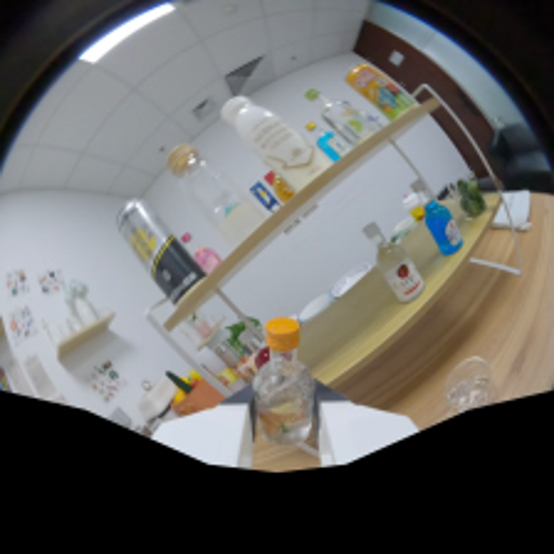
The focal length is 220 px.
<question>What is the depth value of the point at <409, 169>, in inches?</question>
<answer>70.1 inches</answer>
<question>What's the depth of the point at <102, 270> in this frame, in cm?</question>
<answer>102.1 centimeters</answer>
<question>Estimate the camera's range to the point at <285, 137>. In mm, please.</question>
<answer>182 millimeters</answer>
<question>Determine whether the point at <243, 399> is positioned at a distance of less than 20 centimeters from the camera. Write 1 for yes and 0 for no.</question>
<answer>1</answer>
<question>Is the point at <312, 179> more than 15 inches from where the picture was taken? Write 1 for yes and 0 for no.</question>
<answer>0</answer>
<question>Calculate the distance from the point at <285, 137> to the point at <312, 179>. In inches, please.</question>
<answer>2.1 inches</answer>
